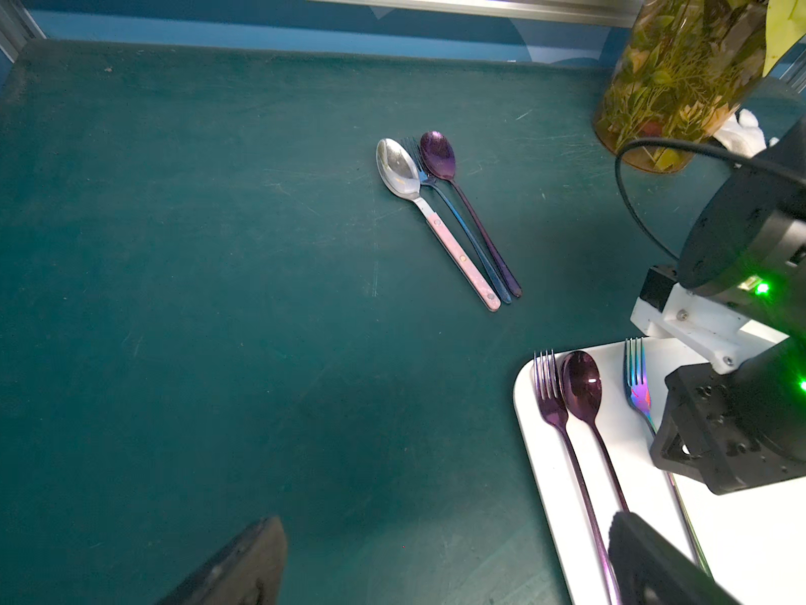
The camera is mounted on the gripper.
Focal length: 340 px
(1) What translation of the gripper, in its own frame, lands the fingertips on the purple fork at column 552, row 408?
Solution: Shift 8.5 cm right, 9.4 cm down and 15.3 cm forward.
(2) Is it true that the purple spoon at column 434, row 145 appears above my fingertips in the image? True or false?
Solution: True.
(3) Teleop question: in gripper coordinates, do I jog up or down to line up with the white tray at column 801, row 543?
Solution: In the gripper's frame, the vertical direction toward the white tray at column 801, row 543 is down.
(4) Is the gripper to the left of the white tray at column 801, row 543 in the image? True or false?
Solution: true
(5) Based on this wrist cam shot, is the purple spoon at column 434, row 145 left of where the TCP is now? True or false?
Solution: true
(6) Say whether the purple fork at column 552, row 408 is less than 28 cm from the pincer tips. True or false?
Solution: true
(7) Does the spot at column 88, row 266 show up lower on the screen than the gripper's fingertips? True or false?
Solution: False.
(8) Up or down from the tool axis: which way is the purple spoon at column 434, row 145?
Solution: You'd move up.
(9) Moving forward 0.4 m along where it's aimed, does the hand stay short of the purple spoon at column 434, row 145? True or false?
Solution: false
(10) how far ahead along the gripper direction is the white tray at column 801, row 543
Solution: About 10.1 cm, forward only.
